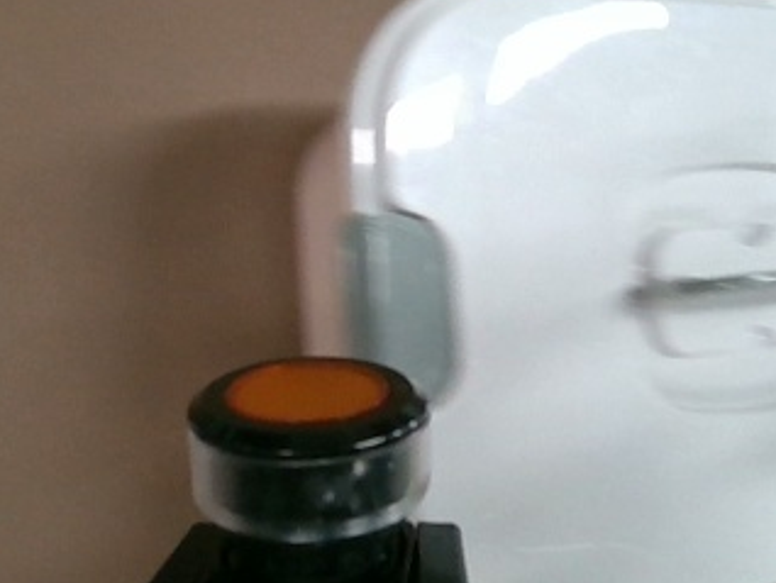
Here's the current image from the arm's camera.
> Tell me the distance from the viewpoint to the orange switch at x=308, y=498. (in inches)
4.9 in.
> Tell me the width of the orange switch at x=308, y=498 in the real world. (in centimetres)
3.4 cm.
